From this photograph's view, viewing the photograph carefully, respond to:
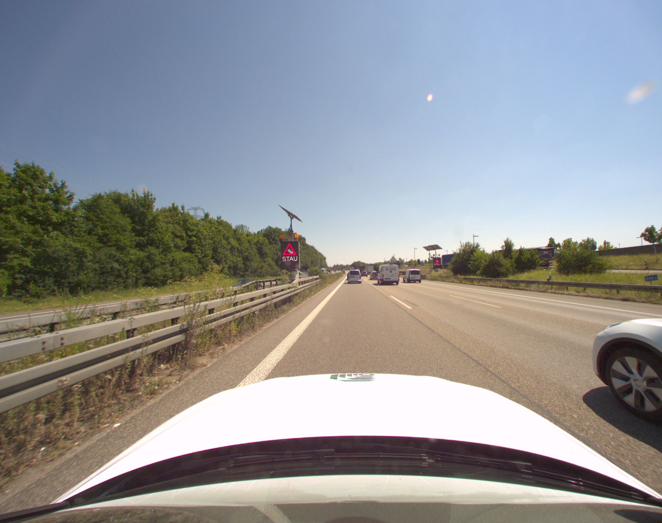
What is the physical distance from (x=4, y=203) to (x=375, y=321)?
113 feet

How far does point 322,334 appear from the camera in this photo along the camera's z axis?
679cm

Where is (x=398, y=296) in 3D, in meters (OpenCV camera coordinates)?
(4.28, 2.17, 16.65)

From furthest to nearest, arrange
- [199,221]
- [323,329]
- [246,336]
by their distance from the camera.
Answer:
1. [199,221]
2. [323,329]
3. [246,336]

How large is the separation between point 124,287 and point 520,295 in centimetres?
3997

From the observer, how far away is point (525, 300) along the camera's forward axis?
13.1m

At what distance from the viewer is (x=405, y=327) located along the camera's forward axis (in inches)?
290

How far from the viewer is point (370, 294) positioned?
19078 millimetres

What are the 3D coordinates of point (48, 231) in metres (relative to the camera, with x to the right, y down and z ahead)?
(-25.17, -2.61, 26.44)

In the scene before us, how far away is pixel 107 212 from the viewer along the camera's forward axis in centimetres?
3372

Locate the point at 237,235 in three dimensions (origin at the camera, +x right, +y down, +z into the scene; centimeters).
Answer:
(-2306, -621, 7016)

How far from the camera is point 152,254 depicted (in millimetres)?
37426

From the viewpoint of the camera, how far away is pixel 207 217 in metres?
67.7

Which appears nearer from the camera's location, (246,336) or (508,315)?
(246,336)

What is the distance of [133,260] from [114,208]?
876 cm

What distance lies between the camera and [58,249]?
83.6ft

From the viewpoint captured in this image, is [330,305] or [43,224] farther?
[43,224]

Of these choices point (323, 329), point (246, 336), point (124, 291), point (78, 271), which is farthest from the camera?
point (124, 291)

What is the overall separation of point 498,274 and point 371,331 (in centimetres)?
3032

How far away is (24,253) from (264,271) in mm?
55278

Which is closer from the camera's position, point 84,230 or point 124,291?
point 84,230

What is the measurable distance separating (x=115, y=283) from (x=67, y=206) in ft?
30.1

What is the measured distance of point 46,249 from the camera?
25.0 metres
